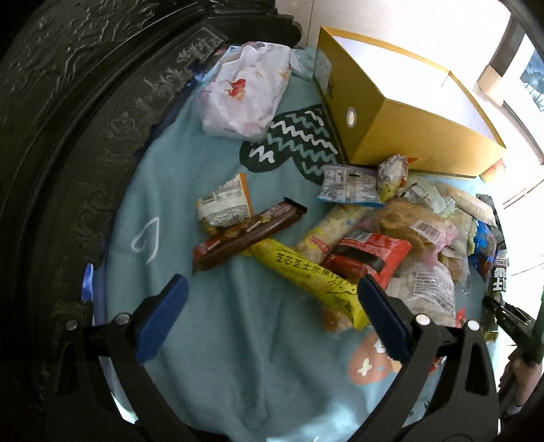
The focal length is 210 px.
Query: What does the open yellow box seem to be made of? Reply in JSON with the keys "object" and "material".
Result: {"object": "open yellow box", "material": "cardboard"}
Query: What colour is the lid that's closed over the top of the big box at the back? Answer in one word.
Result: Open
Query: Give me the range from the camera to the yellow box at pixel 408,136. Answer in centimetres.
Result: As far as I can tell, the yellow box at pixel 408,136 is 18.8 centimeters from the camera.
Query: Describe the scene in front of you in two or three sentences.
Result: A pile of wrapped snacks and small packets lies on a blue-green cloth, with an open box and a crumpled plastic bag behind them. Dark, carved-looking furniture curves along the left side. Black gripper parts show at the bottom of the view.
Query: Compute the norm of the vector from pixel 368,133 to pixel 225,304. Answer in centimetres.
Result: Pixel 368,133 and pixel 225,304 sit about 23.2 centimeters from each other.
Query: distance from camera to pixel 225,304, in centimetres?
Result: From the viewpoint of this photo, pixel 225,304 is 19.4 centimeters away.
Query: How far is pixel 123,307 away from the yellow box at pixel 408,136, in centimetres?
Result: The estimated distance from the yellow box at pixel 408,136 to pixel 123,307 is 37.2 centimeters.
